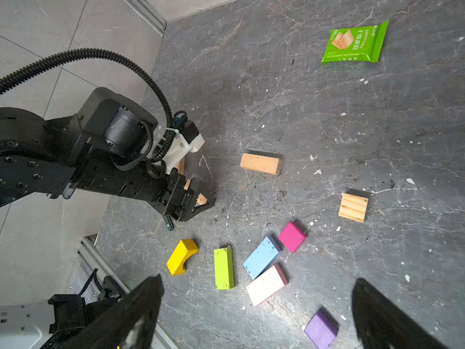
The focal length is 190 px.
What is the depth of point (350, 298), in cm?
24.3
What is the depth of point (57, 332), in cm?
33.5
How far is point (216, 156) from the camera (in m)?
0.410
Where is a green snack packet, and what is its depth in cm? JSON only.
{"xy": [354, 44], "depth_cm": 29.1}
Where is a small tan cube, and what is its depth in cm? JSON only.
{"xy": [354, 204], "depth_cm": 25.0}
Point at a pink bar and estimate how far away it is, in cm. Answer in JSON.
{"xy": [271, 280], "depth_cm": 28.3}
